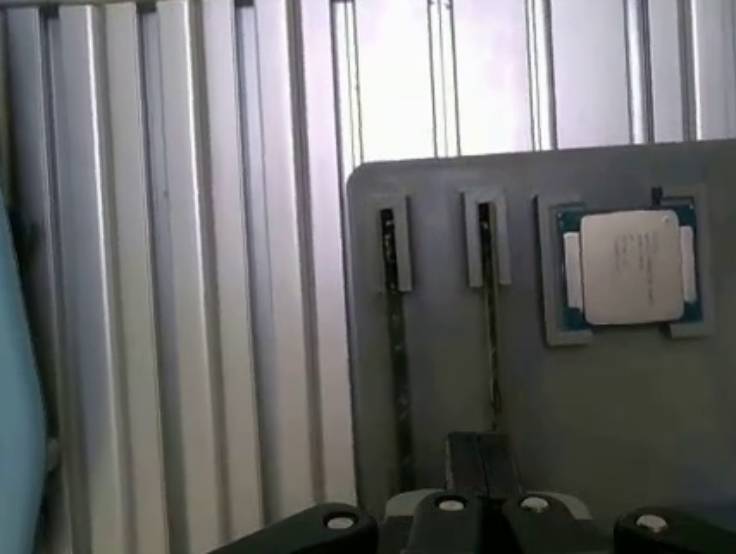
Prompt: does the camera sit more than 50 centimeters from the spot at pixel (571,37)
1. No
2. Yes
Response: 1

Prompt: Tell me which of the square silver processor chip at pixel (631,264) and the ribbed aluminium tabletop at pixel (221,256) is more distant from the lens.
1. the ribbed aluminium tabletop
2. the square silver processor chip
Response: 1

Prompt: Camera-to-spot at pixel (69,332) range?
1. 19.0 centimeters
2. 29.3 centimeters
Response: 2

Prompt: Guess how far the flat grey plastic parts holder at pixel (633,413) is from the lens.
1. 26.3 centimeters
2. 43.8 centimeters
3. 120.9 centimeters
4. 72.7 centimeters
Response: 1

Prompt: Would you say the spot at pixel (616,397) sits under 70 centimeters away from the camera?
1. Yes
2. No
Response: 1

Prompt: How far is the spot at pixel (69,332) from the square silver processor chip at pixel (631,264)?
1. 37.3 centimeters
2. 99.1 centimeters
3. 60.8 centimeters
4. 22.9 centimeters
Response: 4

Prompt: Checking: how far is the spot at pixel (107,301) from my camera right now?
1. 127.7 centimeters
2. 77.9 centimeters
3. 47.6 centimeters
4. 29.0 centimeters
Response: 4

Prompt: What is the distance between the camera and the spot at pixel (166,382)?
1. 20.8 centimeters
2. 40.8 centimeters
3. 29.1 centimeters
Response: 3

